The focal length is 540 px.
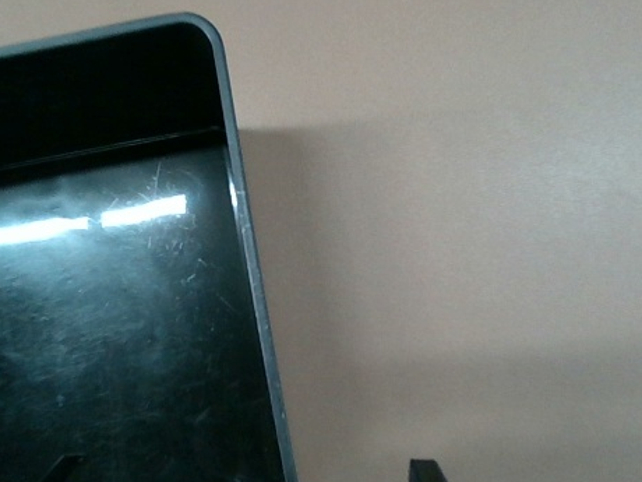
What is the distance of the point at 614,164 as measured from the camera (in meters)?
0.294

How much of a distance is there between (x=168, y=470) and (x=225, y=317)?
3.39 inches

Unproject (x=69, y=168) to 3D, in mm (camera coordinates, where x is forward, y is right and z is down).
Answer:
(285, -135, -39)

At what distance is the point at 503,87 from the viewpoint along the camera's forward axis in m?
0.296

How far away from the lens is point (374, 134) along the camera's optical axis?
0.957 feet

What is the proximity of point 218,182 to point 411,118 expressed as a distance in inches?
4.23

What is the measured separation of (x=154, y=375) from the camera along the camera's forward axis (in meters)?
0.277

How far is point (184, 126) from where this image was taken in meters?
0.277

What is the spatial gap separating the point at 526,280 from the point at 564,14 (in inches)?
5.61

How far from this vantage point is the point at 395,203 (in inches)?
11.37

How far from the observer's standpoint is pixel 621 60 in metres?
0.299

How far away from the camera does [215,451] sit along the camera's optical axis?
275 millimetres

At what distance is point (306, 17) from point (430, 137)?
0.093m

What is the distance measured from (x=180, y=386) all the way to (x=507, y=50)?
248 mm

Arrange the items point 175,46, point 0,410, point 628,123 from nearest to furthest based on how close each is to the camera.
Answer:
point 175,46
point 0,410
point 628,123

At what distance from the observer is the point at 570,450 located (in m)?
0.280

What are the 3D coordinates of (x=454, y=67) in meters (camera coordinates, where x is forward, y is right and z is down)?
(0.296, 0.070, -0.091)

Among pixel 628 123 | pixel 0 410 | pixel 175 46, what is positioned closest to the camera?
pixel 175 46

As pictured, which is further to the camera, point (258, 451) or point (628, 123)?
point (628, 123)

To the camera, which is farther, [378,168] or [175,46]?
[378,168]

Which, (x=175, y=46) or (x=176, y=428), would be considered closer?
(x=175, y=46)

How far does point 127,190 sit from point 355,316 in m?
0.138

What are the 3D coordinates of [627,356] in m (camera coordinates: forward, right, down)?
(0.285, 0.159, 0.061)
